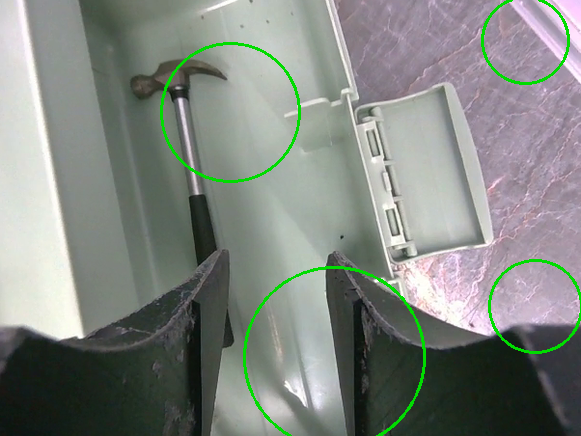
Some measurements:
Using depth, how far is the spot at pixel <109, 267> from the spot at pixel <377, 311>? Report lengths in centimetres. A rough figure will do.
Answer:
15cm
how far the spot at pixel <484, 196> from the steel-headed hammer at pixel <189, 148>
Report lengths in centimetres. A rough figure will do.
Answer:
23cm
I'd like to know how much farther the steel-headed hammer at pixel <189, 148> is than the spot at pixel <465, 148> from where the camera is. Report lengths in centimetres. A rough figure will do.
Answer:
13cm
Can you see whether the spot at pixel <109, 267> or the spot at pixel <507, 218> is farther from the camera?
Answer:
the spot at pixel <507, 218>
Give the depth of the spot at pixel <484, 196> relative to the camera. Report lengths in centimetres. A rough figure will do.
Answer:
20cm
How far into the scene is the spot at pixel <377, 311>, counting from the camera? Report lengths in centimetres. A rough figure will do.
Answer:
9cm
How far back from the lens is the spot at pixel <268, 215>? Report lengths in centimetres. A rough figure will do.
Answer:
32cm
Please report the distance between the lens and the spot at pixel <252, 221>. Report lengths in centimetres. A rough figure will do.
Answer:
32cm
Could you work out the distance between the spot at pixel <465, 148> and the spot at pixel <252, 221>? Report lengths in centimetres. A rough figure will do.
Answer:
18cm
